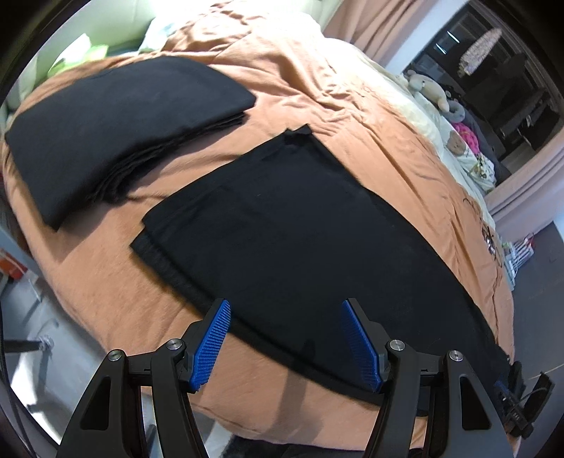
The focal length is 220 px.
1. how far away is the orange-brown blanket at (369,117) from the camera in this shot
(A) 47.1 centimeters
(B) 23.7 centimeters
A
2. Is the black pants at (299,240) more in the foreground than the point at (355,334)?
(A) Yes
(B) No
B
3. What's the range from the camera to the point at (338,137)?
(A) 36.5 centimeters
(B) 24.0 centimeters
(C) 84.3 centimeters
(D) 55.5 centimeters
A
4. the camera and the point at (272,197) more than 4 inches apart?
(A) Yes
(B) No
A
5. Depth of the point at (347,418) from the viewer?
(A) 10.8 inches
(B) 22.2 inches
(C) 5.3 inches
C
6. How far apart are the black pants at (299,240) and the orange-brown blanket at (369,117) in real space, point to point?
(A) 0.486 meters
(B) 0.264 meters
A
